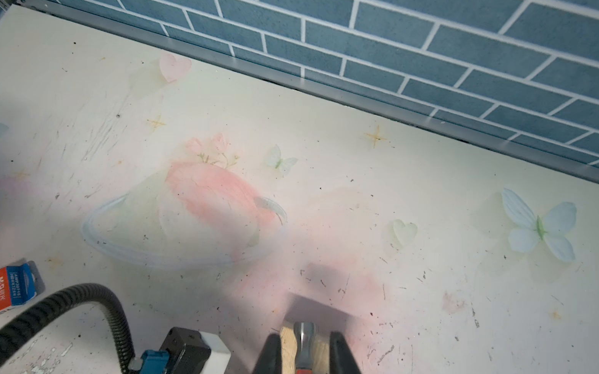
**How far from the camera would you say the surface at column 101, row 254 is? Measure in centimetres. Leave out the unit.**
33.7

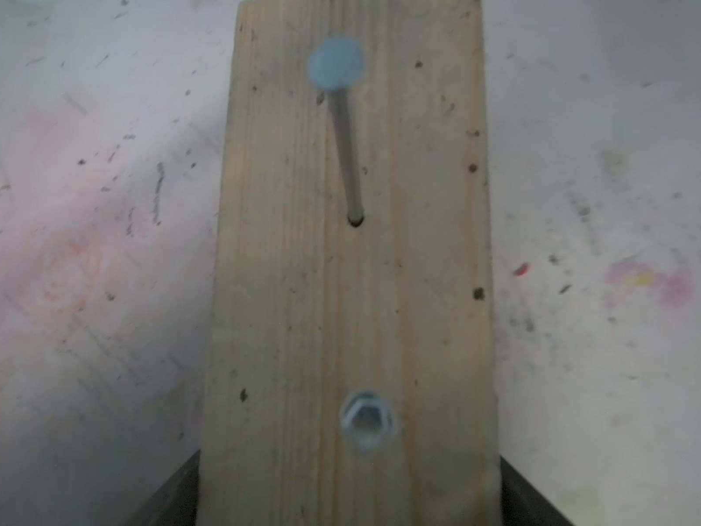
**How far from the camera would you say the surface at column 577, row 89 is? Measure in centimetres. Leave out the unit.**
12.9

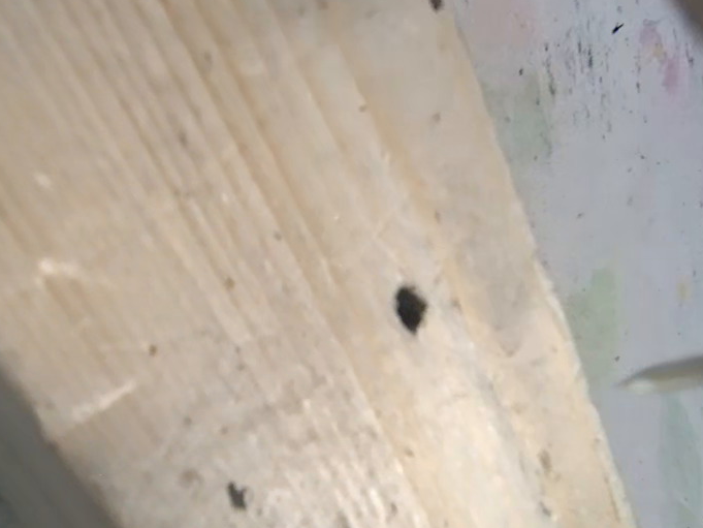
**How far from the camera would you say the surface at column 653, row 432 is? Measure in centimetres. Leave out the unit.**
23.5

